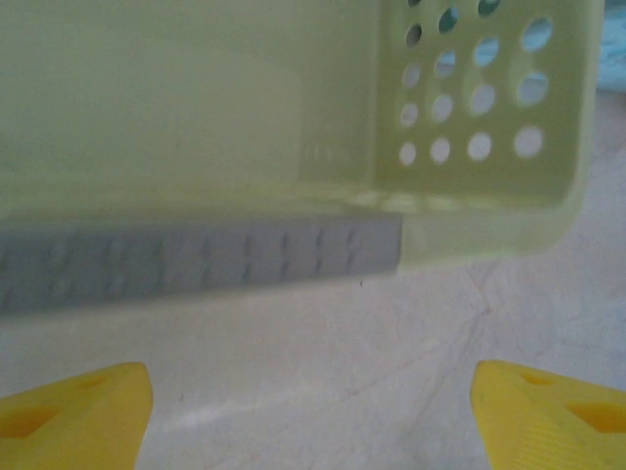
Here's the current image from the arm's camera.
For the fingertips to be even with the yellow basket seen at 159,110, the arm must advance 63mm.
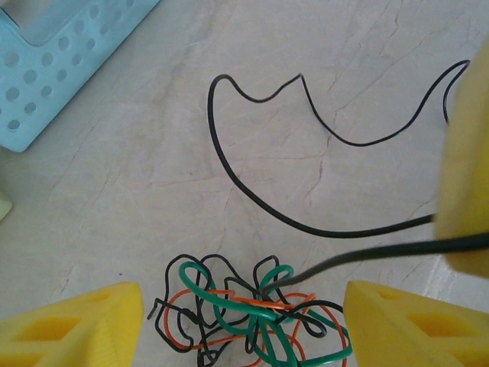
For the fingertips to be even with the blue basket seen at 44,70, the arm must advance 128mm.
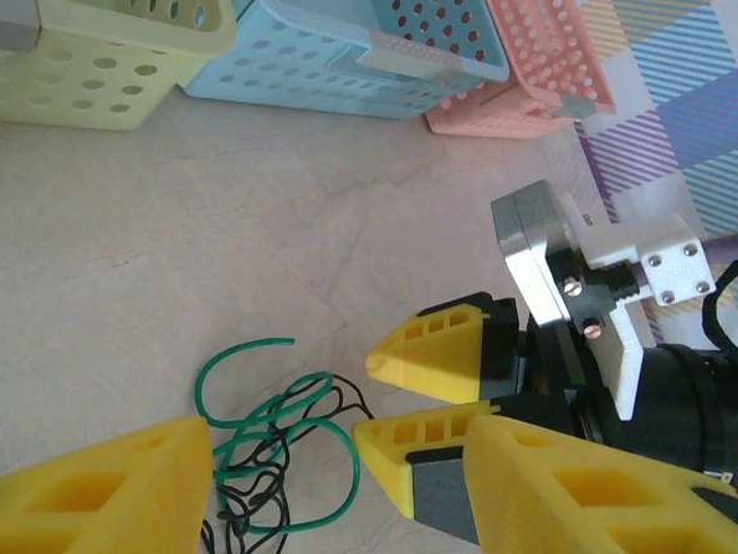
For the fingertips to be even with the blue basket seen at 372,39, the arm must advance 180mm.
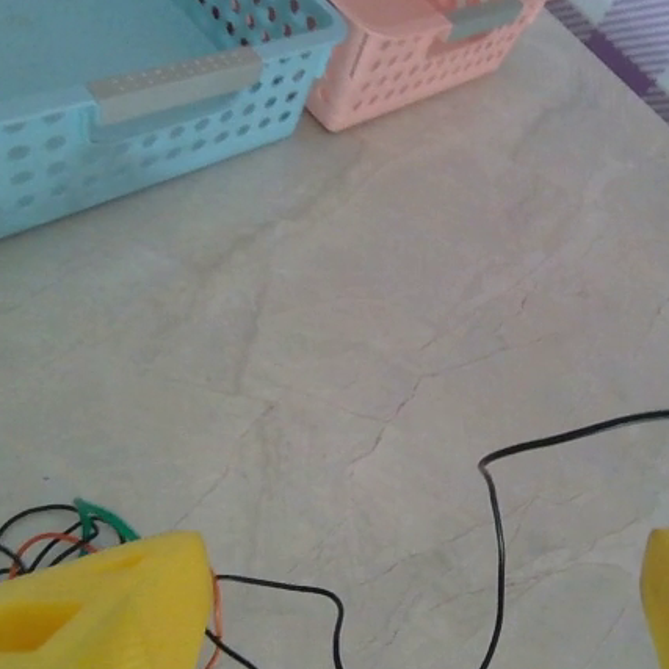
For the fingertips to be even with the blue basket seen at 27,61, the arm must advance 294mm.
